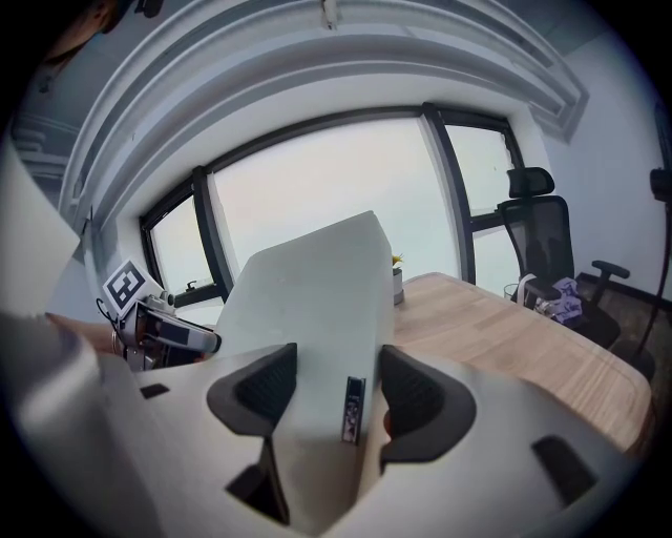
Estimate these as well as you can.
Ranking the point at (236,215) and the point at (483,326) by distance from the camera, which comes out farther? The point at (236,215).
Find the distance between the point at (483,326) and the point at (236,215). 1.339 m.
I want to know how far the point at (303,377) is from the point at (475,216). 1.373 m.
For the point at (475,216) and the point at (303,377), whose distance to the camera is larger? The point at (475,216).
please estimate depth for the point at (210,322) 1.031 m.
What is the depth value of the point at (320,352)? 0.098 m.
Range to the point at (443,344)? 0.273 m.
